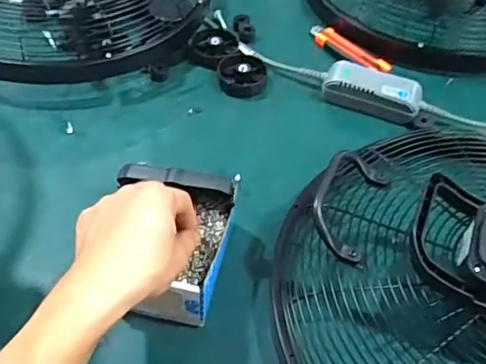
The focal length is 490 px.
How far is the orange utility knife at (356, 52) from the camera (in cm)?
72.3
